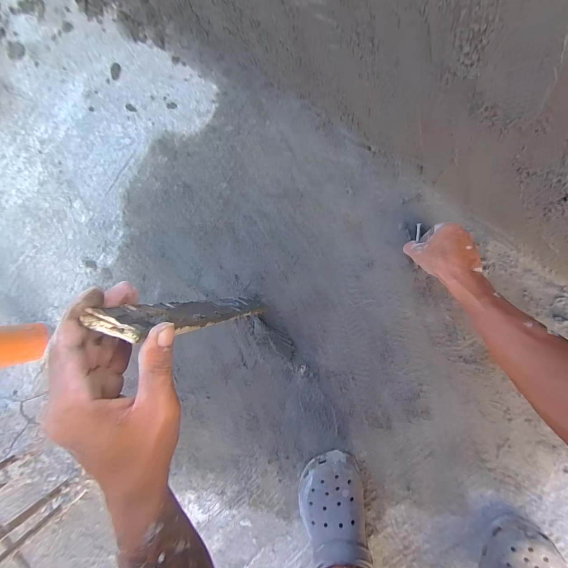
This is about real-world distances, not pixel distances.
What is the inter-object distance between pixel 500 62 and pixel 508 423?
21.42 inches

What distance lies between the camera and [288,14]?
369mm

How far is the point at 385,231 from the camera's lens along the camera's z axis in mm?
527

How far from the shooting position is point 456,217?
49.9 centimetres

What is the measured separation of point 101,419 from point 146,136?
60.6 centimetres

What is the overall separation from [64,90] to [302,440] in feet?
2.97

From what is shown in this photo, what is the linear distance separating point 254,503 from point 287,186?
640 mm

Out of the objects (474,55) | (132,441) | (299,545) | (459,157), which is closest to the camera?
(132,441)

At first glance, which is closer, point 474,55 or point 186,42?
point 474,55

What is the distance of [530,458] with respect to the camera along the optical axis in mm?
492

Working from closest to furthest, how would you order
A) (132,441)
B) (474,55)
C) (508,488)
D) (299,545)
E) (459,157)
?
(132,441), (474,55), (459,157), (508,488), (299,545)

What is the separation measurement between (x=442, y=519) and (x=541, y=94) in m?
0.66

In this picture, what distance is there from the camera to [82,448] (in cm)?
17.0

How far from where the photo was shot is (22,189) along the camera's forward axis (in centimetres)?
65.6

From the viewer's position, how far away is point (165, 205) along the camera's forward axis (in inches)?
23.66

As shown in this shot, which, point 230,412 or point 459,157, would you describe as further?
point 230,412

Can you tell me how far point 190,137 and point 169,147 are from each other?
0.05m

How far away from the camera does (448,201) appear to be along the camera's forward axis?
494mm

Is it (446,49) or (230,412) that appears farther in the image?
(230,412)

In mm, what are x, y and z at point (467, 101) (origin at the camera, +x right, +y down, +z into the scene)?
(192, -191, 299)

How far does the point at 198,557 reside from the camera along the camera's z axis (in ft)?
0.89

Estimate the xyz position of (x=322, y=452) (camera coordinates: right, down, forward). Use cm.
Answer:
(7.4, 32.6, 55.4)

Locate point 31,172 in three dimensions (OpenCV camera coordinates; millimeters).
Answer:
(-578, -255, 654)
